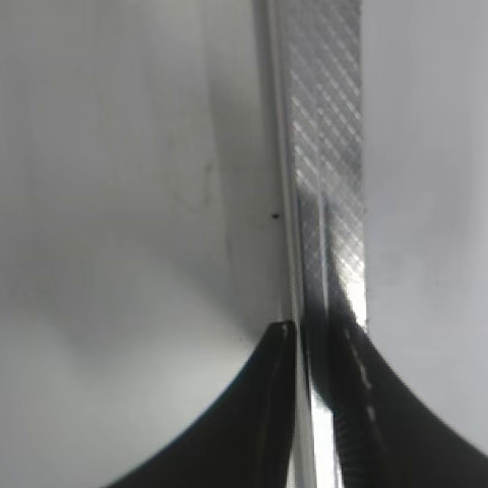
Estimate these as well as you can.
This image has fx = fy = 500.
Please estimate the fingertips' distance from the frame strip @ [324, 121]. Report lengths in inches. 2.4 in
